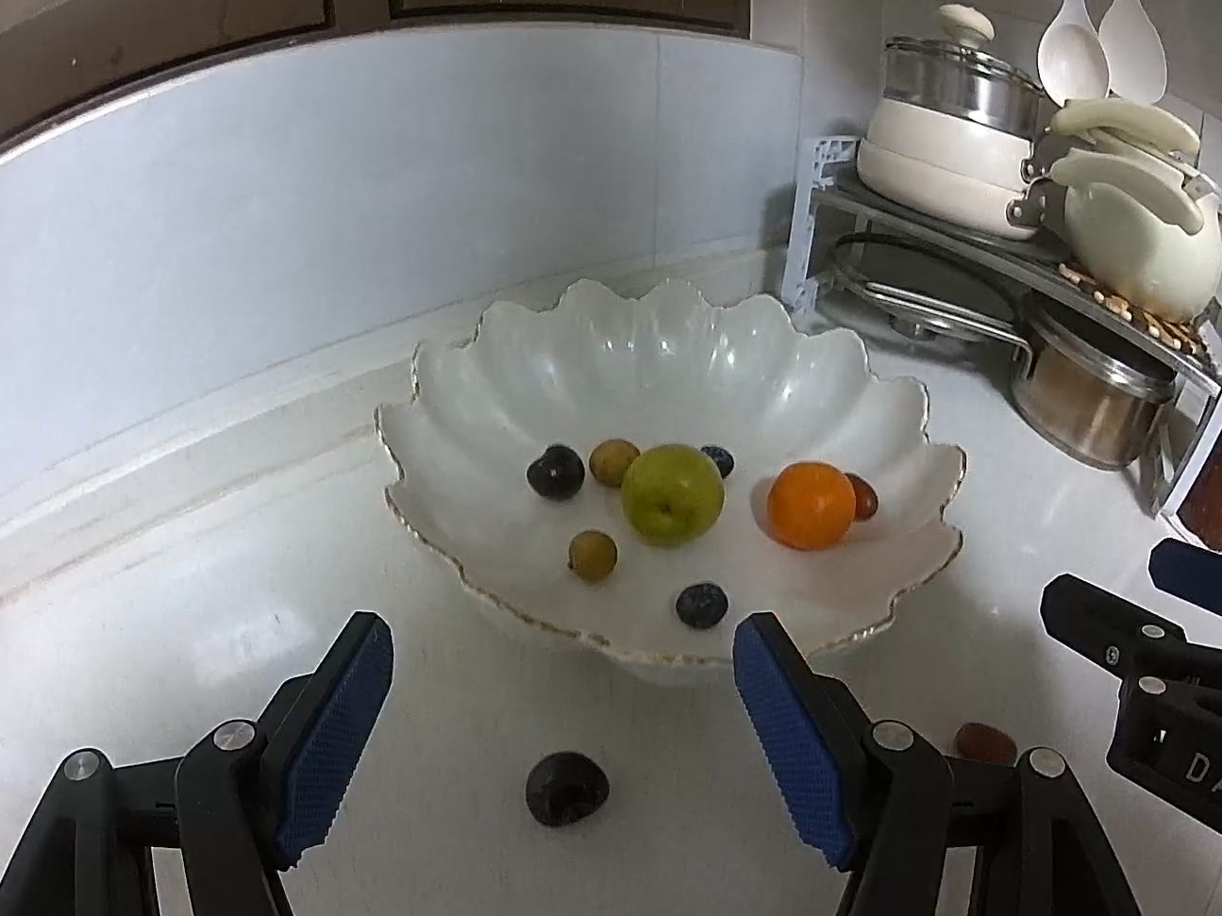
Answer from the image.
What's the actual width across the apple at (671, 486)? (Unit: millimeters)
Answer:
About 47 millimeters across.
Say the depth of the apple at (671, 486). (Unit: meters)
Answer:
About 0.255 meters.
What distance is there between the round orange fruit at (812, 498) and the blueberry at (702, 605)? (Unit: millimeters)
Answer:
I'd say 78 millimeters.
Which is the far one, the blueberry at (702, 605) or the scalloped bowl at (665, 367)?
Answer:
Probably the scalloped bowl.
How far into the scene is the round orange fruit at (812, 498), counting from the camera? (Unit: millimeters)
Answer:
Depth: 257 millimeters.
